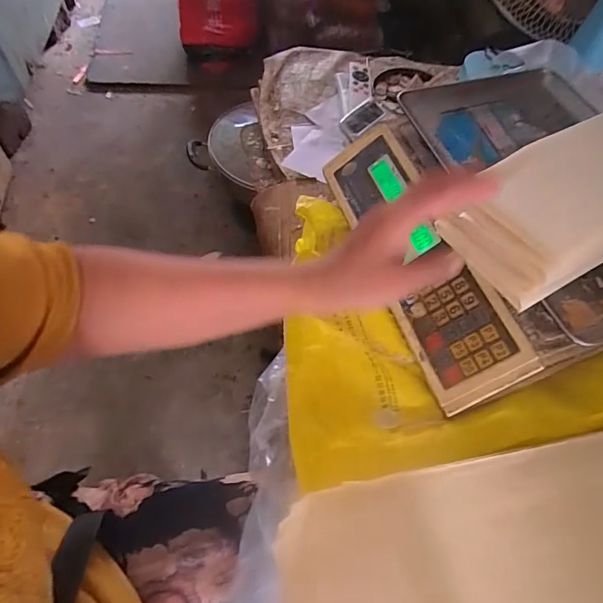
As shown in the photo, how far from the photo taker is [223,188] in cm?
117.1

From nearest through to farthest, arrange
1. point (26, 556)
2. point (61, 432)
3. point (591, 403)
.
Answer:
point (26, 556), point (591, 403), point (61, 432)

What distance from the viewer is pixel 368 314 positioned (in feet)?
1.499

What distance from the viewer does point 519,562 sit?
0.339 meters

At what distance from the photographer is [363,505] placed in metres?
0.358

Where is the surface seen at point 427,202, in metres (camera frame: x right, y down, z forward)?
(0.084, -0.066, 0.282)

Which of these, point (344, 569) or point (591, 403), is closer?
point (344, 569)

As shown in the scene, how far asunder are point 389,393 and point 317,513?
0.121 m

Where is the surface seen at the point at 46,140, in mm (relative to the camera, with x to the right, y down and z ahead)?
(-755, -480, 1293)

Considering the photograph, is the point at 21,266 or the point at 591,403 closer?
the point at 21,266

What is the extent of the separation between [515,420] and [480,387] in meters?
0.051

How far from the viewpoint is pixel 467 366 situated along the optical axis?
1.297 ft

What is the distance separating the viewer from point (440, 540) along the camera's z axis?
34.1 cm

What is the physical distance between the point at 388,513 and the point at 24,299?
0.303 metres

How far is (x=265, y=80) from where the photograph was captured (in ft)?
2.487

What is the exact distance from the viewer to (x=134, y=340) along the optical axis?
1.107 ft

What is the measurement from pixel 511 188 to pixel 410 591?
12.89 inches

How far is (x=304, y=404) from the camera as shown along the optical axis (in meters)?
0.403

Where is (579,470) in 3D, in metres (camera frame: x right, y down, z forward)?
(0.239, 0.144, 0.371)

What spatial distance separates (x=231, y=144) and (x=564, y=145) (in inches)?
30.44

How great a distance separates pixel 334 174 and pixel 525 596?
45.1 cm

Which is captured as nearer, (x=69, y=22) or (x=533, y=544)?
(x=533, y=544)

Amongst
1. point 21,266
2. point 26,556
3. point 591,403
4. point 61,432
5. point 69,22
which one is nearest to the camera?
point 26,556
